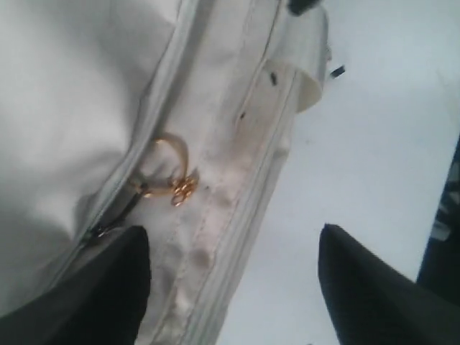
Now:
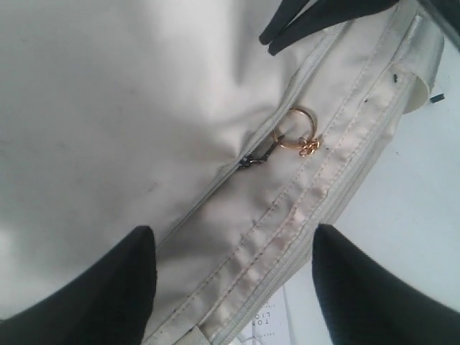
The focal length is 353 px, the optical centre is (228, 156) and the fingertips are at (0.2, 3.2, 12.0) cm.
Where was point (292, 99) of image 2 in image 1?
[148, 133]
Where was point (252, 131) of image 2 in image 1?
[91, 193]
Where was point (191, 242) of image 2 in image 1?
out of view
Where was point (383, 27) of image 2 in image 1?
[247, 5]
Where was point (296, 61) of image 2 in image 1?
[144, 72]
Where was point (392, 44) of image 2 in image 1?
[262, 32]
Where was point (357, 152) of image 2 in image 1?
[244, 191]
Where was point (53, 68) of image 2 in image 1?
out of view
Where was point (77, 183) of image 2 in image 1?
out of view
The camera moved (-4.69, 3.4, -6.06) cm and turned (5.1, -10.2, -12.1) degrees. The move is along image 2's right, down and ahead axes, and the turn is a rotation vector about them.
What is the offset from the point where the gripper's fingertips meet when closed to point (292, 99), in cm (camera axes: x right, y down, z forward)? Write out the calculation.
Same point in image 1: (148, 133)
Lens distortion: small
With the camera's turn undone = (148, 133) rotated by (-5.1, 10.2, 12.1) degrees = (215, 155)
Parallax in x = 215 - 292 = -77 px
Pixels from centre = 215 - 228 = -13 px
Depth = (focal length * move right - pixels from centre * move ahead) / parallax = (353 * (-4.69) - (-13) * (-6.06)) / (-77) = (-1655.57 - 78.78) / (-77) = -1734.35 / (-77) = 22.5 cm
Right of the camera = (x - centre x) * depth / focal length = (292 - 228) * 22.5 / 353 = 4.1 cm
Down from the camera = (y - centre y) * depth / focal length = (99 - 156) * 22.5 / 353 = -3.6 cm
From the fingertips = (right, down, depth) - fingertips = (4.1, -3.6, 22.5) - (0.2, 3.2, 12.0) = (3.9, -6.8, 10.5) cm
Between the fingers? no
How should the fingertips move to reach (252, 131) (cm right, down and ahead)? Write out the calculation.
Same point in image 1: (91, 193)
Lens distortion: small
With the camera's turn undone = (91, 193) rotated by (-5.1, 10.2, 12.1) degrees = (150, 200)
Parallax in x = 150 - 252 = -102 px
Pixels from centre = 150 - 228 = -78 px
Depth = (focal length * move right - pixels from centre * move ahead) / parallax = (353 * (-4.69) - (-78) * (-6.06)) / (-102) = (-1655.57 - 472.68) / (-102) = -2128.25 / (-102) = 20.9 cm
Right of the camera = (x - centre x) * depth / focal length = (252 - 228) * 20.9 / 353 = 1.4 cm
Down from the camera = (y - centre y) * depth / focal length = (131 - 156) * 20.9 / 353 = -1.5 cm
From the fingertips = (right, down, depth) - fingertips = (1.4, -1.5, 20.9) - (0.2, 3.2, 12.0) = (1.2, -4.7, 8.9) cm
Between the fingers? no
